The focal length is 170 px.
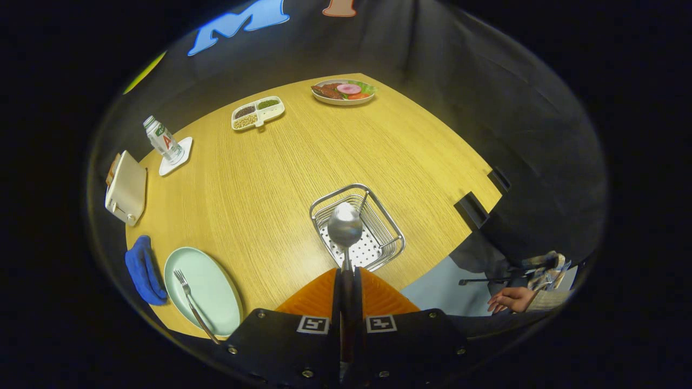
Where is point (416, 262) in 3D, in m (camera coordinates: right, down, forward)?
(0.101, 0.114, 0.237)

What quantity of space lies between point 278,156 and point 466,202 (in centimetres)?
38.8

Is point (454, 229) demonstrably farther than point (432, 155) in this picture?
No

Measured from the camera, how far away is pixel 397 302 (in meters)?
0.083

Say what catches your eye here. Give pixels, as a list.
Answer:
- fork (187, 294)
- plate (213, 281)
- spoon (345, 229)
- wire holder (378, 216)

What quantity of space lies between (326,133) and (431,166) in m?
0.248

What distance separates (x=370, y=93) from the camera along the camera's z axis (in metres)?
0.452

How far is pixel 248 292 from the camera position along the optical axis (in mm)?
197

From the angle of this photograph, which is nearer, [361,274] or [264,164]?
[361,274]

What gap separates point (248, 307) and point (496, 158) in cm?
84.6

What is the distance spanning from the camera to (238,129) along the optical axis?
35.5 centimetres

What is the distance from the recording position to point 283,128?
38.2 cm

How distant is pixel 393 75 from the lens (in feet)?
2.087

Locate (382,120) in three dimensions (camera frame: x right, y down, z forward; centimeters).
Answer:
(8.2, -23.0, 40.9)

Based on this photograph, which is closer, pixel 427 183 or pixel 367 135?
pixel 427 183

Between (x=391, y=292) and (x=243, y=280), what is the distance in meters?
0.240

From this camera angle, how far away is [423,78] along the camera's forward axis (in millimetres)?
541

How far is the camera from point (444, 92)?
1.671ft
